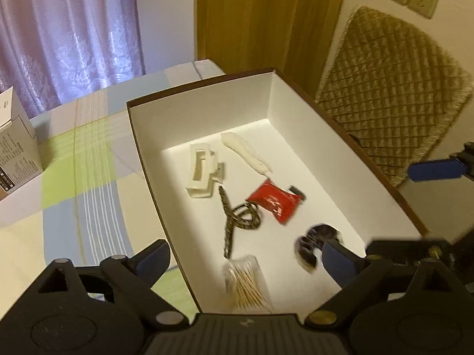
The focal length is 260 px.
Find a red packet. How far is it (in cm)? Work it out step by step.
Location: (275, 202)
Edge pixels: (259, 186), (295, 211)
Span in pixels = sqrt((295 - 259)^2 + (211 - 186)^2) = 44 px
Real span ≈ 6.3 cm
Distance = focal length * real span / span in pixels = 260 * 6.3 / 44 = 37.2 cm
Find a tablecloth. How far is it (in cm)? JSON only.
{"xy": [87, 181], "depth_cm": 38.0}
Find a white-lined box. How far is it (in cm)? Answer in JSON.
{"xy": [199, 89], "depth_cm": 37.3}
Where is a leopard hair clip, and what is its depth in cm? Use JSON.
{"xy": [234, 223], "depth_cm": 35.9}
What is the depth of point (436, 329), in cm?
4.3
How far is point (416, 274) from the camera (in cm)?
7.0
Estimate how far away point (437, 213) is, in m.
0.69
